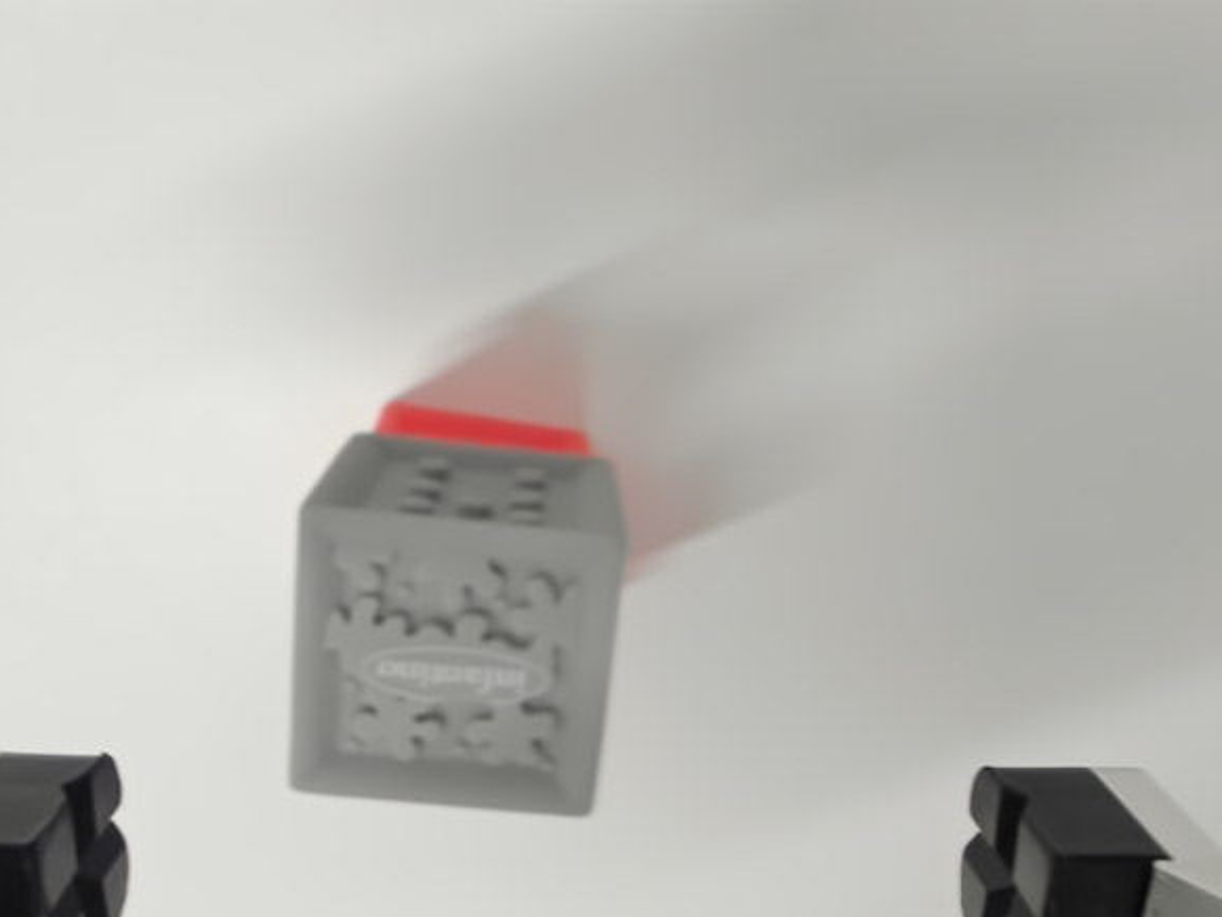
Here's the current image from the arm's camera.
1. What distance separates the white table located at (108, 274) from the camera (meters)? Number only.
0.271
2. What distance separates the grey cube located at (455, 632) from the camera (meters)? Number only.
0.185
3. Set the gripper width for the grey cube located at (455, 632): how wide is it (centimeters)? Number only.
5.5
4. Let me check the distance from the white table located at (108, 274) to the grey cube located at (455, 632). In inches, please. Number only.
6.0
